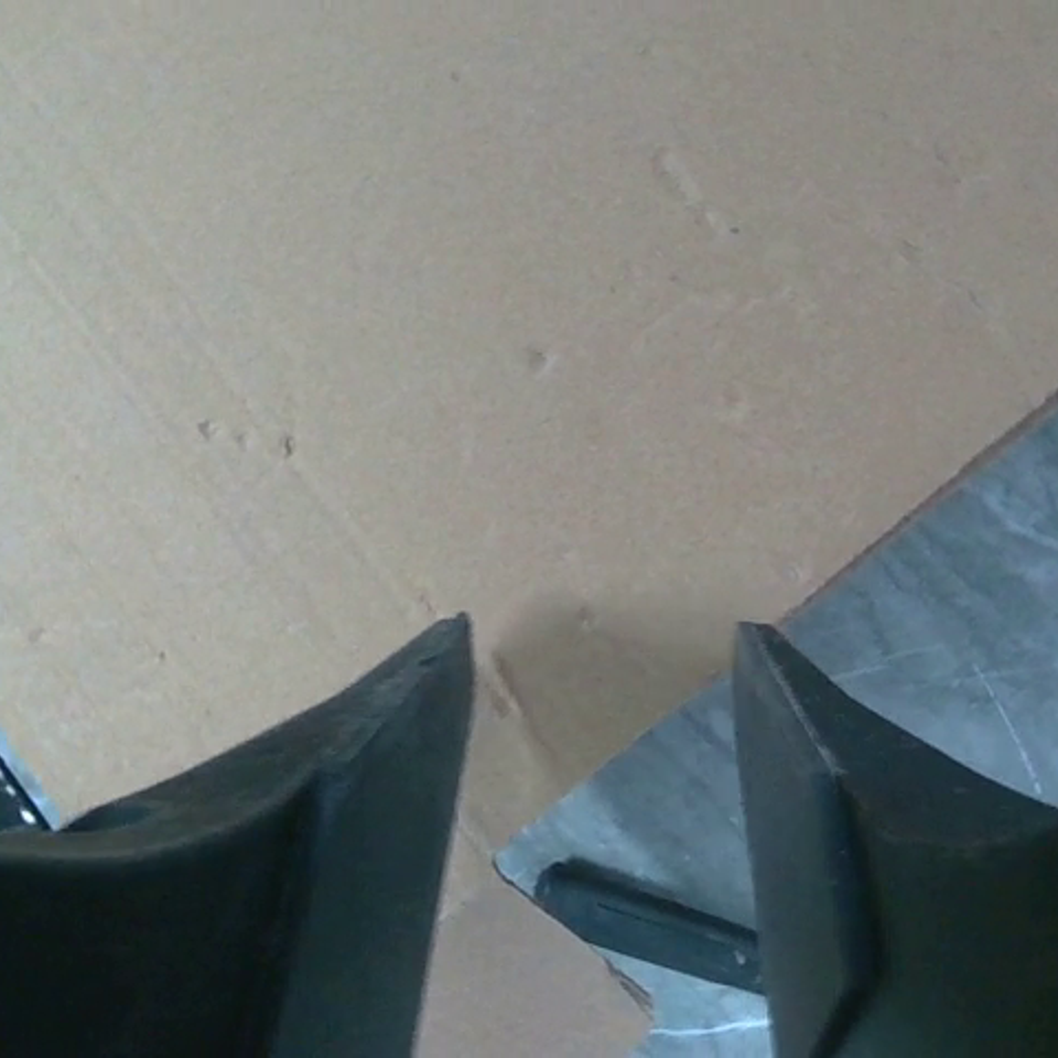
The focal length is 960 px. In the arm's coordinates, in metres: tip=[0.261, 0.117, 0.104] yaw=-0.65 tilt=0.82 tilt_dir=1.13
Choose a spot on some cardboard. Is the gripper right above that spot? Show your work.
Cardboard: at (289, 325)
Going straight down, the gripper lands at: (612, 638)
Gap right in the picture ≈ -0.057 m
Gap up in the picture ≈ 0.051 m
Picture right, in the arm's axes = (cos(yaw), sin(yaw)) = (cos(-0.65), sin(-0.65)) = (0.796, -0.605)
Picture up, in the arm's axes = (-sin(yaw), cos(yaw)) = (0.605, 0.796)
Move = gap right × picture right + gap up × picture up = -0.057 × (0.796, -0.605) + 0.051 × (0.605, 0.796) = (-0.015, 0.075) m
New position = tip + move = (0.261, 0.117) + (-0.015, 0.075) = (0.246, 0.192) m
Distance to move = √((-0.015)² + 0.075²) = 0.076 m
Lined up (within 0.02 m)? 0.076 ≥ 0.02, so no
